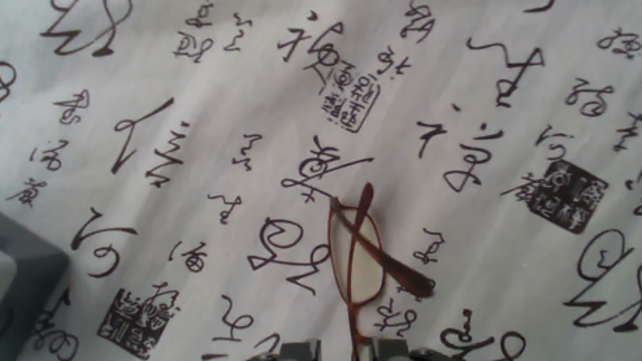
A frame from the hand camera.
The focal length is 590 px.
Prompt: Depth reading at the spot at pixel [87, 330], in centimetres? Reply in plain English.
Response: Somewhere near 32.2 centimetres.

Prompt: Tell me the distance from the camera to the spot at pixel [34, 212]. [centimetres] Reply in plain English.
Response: Roughly 33.0 centimetres.

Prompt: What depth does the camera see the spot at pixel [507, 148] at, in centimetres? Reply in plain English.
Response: Close to 29.5 centimetres.

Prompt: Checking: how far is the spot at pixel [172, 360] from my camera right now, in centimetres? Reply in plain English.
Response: The depth is 31.6 centimetres.

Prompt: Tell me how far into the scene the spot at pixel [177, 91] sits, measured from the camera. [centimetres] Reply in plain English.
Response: 32.1 centimetres, roughly.

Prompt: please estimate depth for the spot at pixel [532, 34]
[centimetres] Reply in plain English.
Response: Its depth is about 29.5 centimetres.

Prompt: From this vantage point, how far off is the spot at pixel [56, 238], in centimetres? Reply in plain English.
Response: The depth is 32.8 centimetres.

